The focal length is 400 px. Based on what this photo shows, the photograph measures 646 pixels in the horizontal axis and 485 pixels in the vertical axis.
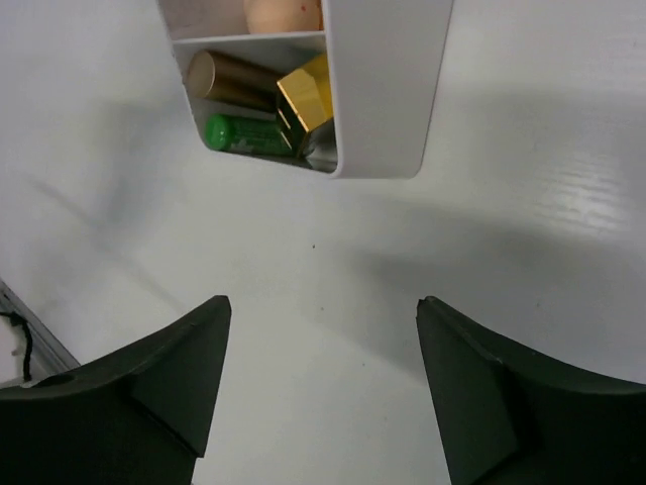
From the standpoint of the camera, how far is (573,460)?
0.202 feet

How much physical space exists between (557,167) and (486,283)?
0.200 feet

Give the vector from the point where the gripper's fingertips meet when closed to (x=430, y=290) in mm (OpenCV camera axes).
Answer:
(56, 1, 61)

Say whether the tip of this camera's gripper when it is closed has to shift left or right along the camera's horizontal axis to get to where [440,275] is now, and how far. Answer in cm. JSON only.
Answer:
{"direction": "right", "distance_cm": 6.0}

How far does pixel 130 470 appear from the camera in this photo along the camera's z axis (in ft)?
0.258

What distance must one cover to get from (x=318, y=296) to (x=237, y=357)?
0.349ft

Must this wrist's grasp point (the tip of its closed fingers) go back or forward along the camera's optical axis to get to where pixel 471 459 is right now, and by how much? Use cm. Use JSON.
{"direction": "back", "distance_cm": 4.6}

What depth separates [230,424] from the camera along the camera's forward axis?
0.337 meters

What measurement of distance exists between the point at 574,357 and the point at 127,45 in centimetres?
43.5

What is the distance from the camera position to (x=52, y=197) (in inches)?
21.33

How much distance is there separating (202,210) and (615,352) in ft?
0.947

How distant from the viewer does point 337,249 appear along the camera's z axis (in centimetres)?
24.6

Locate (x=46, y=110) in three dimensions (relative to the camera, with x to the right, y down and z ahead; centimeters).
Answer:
(-37.7, -18.2, 52.1)

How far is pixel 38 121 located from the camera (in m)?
0.546

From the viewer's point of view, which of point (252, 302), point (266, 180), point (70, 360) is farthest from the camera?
point (70, 360)

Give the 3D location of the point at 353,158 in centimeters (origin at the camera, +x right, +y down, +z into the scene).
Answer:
(0.9, -3.5, 15.4)

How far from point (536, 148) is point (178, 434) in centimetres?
17.3

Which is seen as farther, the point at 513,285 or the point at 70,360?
the point at 70,360

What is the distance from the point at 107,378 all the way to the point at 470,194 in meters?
0.168

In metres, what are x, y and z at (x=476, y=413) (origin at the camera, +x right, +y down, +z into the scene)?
(0.037, 0.042, 0.099)

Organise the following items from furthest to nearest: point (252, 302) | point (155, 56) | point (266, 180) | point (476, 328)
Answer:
point (155, 56), point (252, 302), point (266, 180), point (476, 328)

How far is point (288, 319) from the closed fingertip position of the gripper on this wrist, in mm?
137

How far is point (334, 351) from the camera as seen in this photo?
0.841ft

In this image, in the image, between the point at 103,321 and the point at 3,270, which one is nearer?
the point at 103,321

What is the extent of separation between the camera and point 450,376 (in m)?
0.118

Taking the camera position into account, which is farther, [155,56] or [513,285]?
[155,56]

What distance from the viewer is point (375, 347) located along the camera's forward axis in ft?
0.773
